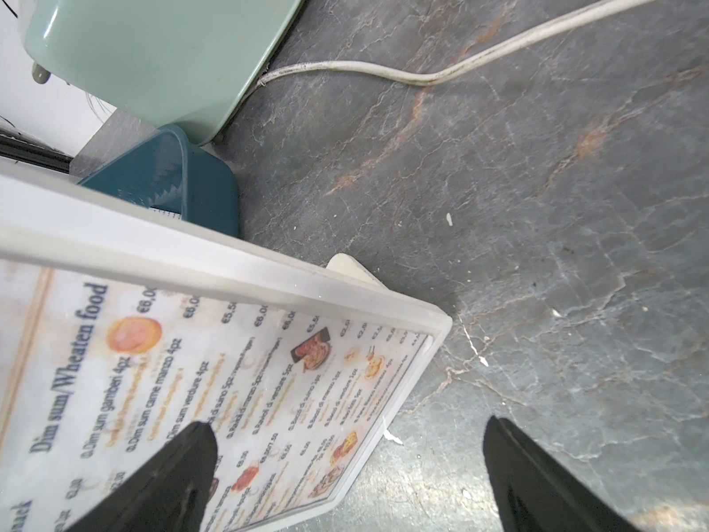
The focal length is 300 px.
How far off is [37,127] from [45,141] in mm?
39

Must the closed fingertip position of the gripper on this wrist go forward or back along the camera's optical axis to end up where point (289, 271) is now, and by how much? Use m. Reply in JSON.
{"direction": "forward", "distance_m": 0.023}

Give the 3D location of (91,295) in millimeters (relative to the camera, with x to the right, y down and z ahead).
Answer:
(-78, 8, 86)

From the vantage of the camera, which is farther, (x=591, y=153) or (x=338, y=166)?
(x=338, y=166)

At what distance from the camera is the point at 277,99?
0.31 meters

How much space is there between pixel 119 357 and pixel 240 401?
0.05 meters

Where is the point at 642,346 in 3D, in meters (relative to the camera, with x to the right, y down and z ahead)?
(0.145, 0.038, 0.153)

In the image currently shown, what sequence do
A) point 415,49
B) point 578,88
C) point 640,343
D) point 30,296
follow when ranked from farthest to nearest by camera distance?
point 415,49 > point 578,88 > point 640,343 > point 30,296

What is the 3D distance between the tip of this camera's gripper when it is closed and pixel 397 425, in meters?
0.14

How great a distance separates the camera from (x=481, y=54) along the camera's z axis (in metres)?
0.20

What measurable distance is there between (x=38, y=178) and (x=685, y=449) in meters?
0.26

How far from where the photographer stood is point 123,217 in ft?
0.27

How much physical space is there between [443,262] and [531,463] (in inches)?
5.66

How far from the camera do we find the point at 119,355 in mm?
97

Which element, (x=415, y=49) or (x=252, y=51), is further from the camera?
(x=252, y=51)

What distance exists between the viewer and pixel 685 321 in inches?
5.76

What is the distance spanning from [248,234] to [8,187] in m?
0.26

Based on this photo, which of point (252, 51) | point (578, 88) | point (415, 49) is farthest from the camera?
point (252, 51)

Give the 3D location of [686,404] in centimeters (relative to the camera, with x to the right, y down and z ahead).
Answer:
(15.7, 6.1, 14.4)

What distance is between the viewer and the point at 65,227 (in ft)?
0.25

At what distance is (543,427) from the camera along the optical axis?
0.17m

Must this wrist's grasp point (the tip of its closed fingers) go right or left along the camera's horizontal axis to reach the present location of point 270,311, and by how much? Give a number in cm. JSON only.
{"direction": "left", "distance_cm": 3.4}

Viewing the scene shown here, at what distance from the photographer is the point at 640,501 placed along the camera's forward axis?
0.486 feet

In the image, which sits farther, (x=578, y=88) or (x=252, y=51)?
(x=252, y=51)

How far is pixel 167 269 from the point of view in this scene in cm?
9.5

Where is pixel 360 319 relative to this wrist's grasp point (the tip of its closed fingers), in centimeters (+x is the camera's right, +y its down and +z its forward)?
(0.4, -2.5, 5.7)

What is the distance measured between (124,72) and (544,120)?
340 mm
